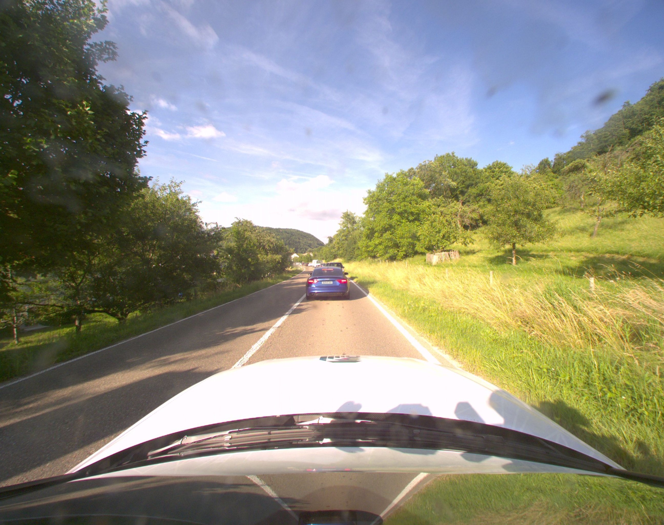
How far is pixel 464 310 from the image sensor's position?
21.2 feet

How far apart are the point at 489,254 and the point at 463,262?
5.97 m

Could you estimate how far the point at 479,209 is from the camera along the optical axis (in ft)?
135

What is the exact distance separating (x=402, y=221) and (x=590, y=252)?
62.4 feet

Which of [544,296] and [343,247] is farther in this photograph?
[343,247]

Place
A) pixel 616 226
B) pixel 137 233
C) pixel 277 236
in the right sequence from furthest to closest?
1. pixel 277 236
2. pixel 616 226
3. pixel 137 233

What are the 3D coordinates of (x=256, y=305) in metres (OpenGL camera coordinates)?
(-2.90, -1.59, -8.93)

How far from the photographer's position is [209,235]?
1300 cm

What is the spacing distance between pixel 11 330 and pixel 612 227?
122 ft

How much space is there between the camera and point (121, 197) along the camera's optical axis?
5834 millimetres

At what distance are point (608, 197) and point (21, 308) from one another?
1775 cm

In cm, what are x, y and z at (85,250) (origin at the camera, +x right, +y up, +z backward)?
(-618, 25, -612)

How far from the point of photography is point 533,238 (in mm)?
14118

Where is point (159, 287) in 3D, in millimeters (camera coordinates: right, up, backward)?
(-7240, -1063, -10151)

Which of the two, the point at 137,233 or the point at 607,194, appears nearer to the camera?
the point at 607,194

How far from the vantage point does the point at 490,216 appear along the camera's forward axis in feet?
49.0

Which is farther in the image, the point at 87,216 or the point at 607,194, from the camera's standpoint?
the point at 607,194

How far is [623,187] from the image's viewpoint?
22.9 ft

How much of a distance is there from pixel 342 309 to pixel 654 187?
357 inches

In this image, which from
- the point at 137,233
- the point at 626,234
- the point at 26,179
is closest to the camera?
the point at 26,179

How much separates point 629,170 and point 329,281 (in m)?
9.15

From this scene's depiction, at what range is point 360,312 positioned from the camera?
24.4ft

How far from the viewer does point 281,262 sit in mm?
32663
